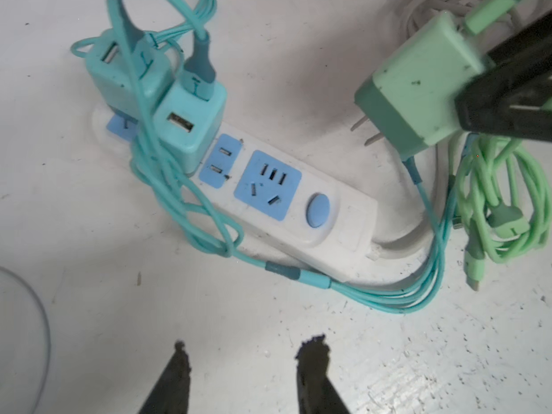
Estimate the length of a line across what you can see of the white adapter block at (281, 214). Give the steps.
Real span: about 5.3 cm
Opposite edges: (267, 242), (307, 165)
Apparent span = sqrt((307 - 267)^2 + (242 - 165)^2) = 87 px
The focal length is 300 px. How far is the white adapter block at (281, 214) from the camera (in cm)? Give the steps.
Depth = focal length * real span / apparent span = 300 * 5.3 / 87 = 18.3 cm
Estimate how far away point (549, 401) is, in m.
0.189
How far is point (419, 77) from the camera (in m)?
0.126
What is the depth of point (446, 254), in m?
0.213
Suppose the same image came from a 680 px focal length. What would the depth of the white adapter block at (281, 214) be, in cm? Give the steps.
Depth = focal length * real span / apparent span = 680 * 5.3 / 87 = 41.4 cm
